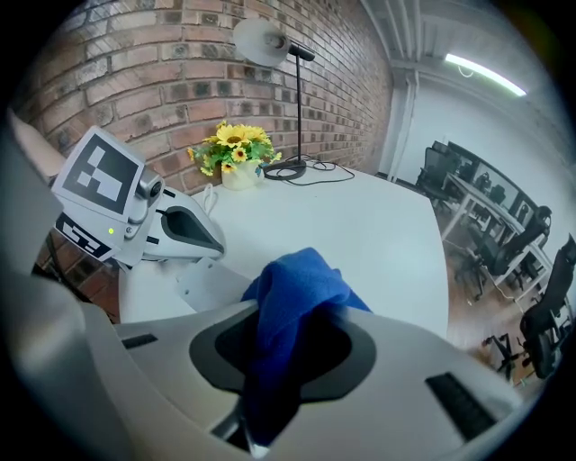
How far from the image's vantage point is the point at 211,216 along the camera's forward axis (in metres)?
0.269

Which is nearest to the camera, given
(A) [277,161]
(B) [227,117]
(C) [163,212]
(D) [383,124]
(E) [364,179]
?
(C) [163,212]

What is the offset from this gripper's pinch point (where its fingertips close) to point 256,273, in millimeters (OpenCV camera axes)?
(-31, 5, 65)

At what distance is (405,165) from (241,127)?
3.569 meters

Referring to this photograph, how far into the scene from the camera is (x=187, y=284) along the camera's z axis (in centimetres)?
12.7

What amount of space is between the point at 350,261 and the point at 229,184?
354 mm

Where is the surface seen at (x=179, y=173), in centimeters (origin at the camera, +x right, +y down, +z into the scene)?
(-29.5, -15.5, 30.4)

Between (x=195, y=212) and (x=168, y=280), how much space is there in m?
0.109

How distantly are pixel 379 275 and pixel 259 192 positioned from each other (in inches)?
12.61

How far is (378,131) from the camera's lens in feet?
5.373

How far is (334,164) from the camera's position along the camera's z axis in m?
0.590

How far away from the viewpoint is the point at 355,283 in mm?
158

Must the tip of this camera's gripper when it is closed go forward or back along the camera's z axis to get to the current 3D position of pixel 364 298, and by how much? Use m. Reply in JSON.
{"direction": "forward", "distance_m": 0.034}

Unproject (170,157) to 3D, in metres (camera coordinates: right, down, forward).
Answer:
(-0.302, -0.189, 0.266)

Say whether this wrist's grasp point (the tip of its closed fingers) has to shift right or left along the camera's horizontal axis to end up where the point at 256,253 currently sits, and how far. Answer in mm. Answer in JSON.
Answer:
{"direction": "left", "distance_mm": 38}

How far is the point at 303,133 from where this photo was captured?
58.7 centimetres

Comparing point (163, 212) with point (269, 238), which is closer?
point (163, 212)

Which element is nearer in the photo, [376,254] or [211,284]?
[211,284]

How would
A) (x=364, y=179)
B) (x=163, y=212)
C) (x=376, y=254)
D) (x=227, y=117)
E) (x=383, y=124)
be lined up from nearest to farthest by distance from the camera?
(x=163, y=212), (x=376, y=254), (x=227, y=117), (x=364, y=179), (x=383, y=124)

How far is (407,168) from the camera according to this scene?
7.453 ft

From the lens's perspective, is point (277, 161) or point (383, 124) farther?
point (383, 124)

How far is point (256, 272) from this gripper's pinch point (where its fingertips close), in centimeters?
7.4

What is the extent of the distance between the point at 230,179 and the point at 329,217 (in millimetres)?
275

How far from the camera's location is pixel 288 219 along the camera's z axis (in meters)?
0.261

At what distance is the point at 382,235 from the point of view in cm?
22.5

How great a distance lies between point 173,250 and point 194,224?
4.7cm

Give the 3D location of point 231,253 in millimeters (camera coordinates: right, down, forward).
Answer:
(-82, 37, 196)
